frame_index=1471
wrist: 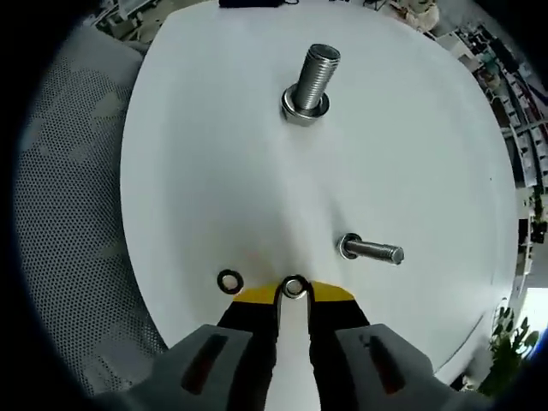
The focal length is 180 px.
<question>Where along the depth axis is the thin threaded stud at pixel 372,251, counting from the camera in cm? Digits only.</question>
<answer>9</answer>
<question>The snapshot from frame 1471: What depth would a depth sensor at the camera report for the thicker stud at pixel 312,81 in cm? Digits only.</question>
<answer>9</answer>
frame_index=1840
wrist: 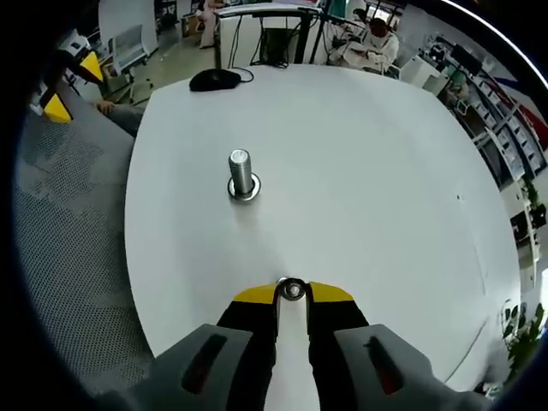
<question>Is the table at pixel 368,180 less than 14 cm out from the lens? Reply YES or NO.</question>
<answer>NO</answer>
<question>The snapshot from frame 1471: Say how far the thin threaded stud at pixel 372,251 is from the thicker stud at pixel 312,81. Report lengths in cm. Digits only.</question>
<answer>11</answer>
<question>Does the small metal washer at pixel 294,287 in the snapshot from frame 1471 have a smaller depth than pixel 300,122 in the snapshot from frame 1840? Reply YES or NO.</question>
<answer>YES</answer>
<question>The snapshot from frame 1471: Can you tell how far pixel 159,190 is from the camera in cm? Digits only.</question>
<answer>12</answer>
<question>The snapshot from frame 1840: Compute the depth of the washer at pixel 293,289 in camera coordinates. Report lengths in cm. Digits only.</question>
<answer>12</answer>
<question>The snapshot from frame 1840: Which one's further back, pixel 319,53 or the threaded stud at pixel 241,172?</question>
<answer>pixel 319,53</answer>
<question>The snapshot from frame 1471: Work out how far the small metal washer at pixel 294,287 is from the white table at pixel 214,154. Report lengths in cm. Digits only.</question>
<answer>11</answer>
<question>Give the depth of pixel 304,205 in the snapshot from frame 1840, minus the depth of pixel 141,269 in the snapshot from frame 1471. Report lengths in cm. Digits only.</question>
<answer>10</answer>
